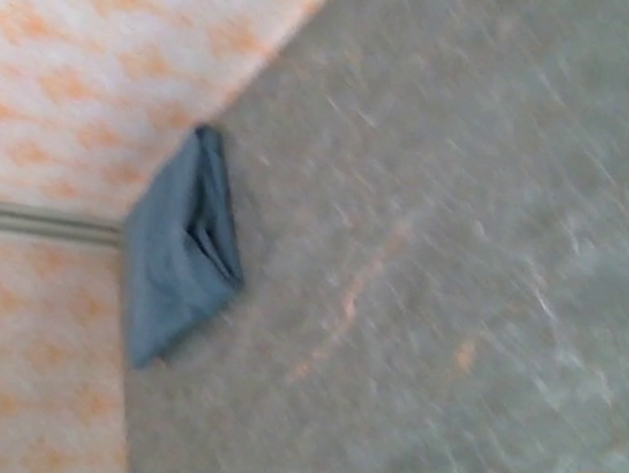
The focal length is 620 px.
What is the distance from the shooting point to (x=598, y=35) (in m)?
0.361

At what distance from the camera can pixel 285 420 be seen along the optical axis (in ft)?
1.711

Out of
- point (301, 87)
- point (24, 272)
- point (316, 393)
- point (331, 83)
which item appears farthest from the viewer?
point (24, 272)

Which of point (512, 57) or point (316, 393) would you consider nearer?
point (512, 57)

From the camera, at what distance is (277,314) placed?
0.553 metres

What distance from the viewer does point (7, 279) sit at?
81.4 cm

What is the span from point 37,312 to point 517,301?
2.224 ft

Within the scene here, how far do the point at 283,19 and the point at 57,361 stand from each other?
540 millimetres

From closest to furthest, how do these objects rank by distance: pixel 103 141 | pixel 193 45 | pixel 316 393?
pixel 316 393
pixel 193 45
pixel 103 141

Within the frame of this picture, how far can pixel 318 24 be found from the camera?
22.31 inches

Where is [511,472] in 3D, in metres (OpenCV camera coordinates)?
(0.112, 0.135, 0.358)

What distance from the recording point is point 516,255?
1.241ft

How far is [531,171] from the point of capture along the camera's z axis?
1.243 feet

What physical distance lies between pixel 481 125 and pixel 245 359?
12.04 inches

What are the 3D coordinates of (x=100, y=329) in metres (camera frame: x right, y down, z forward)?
(-0.312, 0.136, 0.869)

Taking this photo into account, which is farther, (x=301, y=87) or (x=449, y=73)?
(x=301, y=87)

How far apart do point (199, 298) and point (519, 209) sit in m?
0.340

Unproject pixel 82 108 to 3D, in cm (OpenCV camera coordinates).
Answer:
(-25.9, -14.3, 67.5)

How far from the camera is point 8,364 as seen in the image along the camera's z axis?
0.768 meters

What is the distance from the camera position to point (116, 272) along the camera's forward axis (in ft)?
3.028

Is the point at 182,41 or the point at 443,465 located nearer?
the point at 443,465

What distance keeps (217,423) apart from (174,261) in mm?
169

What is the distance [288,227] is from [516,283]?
0.771 feet
